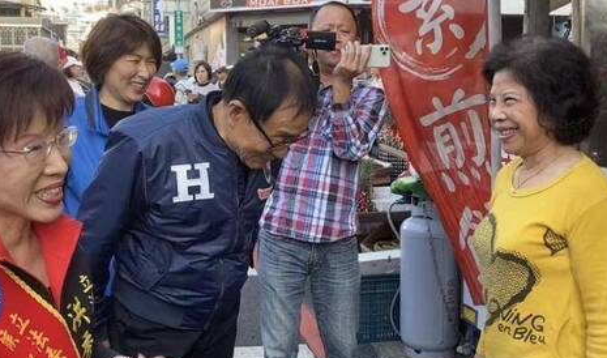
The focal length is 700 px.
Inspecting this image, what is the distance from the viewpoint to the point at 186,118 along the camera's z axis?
7.14 feet

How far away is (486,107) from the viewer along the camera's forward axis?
343 cm

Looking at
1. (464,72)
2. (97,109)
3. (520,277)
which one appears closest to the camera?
(520,277)

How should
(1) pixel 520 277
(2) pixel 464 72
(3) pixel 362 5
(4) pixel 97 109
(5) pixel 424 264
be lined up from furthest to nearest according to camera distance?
1. (3) pixel 362 5
2. (5) pixel 424 264
3. (2) pixel 464 72
4. (4) pixel 97 109
5. (1) pixel 520 277

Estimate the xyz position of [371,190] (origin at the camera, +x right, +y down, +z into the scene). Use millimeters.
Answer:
(616, 102, 6401)

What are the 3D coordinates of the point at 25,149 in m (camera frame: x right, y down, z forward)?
(-0.53, -0.06, 1.30)

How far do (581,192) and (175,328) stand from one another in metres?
1.24

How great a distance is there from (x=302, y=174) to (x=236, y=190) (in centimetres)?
88

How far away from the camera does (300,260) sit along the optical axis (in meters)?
3.02

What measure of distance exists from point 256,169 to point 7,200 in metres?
1.00

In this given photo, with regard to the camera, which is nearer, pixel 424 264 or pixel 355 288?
pixel 355 288

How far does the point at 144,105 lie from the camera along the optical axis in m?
3.31

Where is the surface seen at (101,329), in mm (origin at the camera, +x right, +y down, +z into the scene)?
(-662, 493, 2242)

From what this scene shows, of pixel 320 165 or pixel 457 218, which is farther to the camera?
pixel 457 218

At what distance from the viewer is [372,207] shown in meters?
6.25

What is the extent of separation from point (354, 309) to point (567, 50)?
1.58 m

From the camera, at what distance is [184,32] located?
36.2 meters

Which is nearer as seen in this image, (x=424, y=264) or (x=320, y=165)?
(x=320, y=165)

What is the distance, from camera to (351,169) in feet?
10.1

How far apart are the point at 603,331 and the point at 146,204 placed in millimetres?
1322

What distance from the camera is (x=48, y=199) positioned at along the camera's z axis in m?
1.38

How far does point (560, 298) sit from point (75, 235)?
1.27 metres

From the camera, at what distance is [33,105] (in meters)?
1.29
